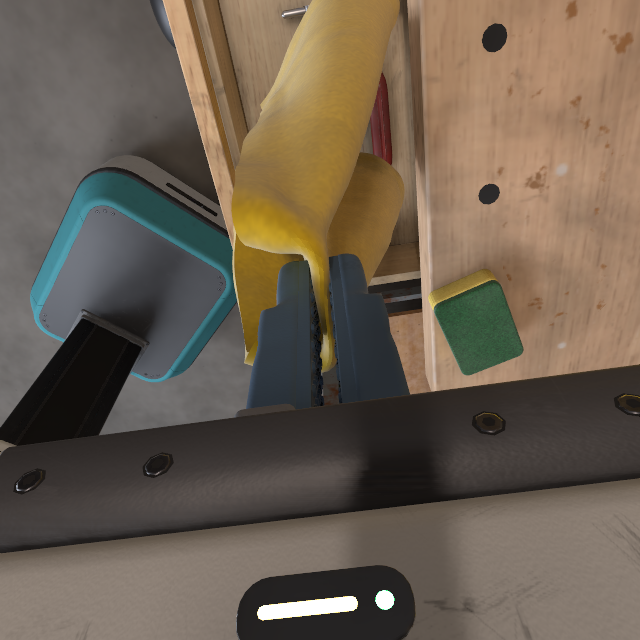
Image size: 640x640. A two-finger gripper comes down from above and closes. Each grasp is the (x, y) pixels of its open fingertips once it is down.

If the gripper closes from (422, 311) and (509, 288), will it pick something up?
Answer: Yes

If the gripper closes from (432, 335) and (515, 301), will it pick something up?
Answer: Yes

